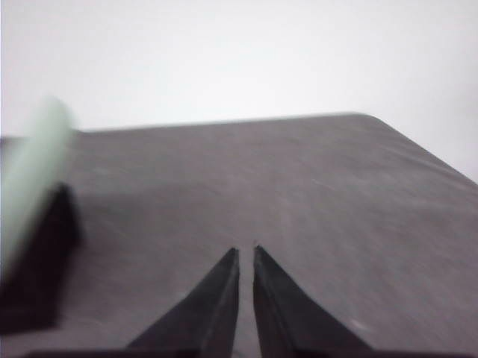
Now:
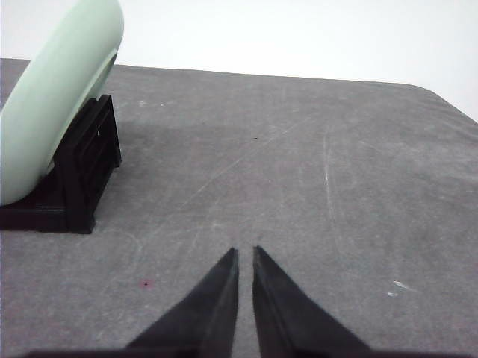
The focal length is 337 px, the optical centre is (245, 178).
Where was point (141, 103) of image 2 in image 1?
[99, 171]
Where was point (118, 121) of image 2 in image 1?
[78, 196]
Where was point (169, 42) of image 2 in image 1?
[122, 104]
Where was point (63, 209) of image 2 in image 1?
[27, 308]
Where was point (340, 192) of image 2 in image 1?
[297, 238]
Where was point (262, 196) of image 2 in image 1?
hidden
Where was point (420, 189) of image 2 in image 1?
[370, 222]
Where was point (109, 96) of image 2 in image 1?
[63, 183]
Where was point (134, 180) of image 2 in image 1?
[98, 259]
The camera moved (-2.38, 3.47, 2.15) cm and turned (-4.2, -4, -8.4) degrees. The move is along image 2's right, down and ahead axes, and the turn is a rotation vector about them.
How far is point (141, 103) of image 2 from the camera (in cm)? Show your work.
In image 1: (99, 171)
Lens distortion: small
Corrected for the turn = (99, 171) rotated by (4.2, 4, 8.4) degrees = (130, 128)
Disparity in y = 128 - 103 = 25 px
Pixels from centre = 128 - 178 = -50 px
Depth = (focal length · move down - pixels from centre · move ahead) / disparity = (337 · 3.47 - (-50) · 2.15) / 25 = (1169.39 - (-107.5)) / 25 = 1276.89 / 25 = 51.1 cm
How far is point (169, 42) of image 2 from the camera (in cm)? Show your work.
In image 1: (122, 104)
Lens distortion: small
Corrected for the turn = (122, 104) rotated by (4.2, 4, 8.4) degrees = (160, 64)
Disparity in y = 64 - 42 = 22 px
Pixels from centre = 64 - 178 = -114 px
Depth = (focal length · move down - pixels from centre · move ahead) / disparity = (337 · 3.47 - (-114) · 2.15) / 22 = (1169.39 - (-245.1)) / 22 = 1414.49 / 22 = 64.3 cm
